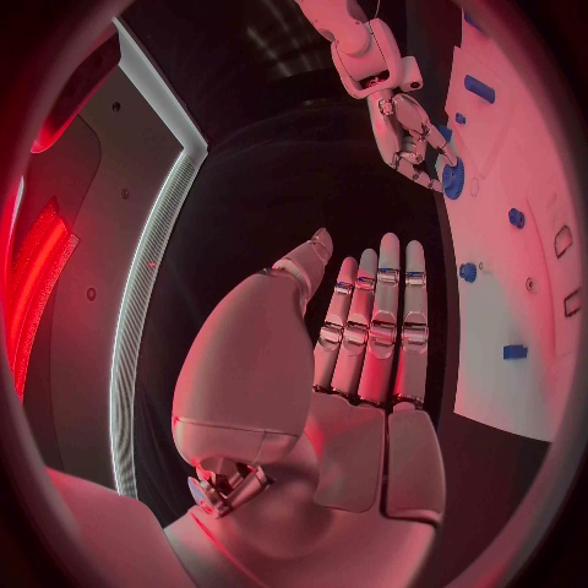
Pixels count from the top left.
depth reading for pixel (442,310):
39.8 cm.
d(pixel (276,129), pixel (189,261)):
89.6 cm.
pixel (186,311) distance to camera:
78.4 cm.
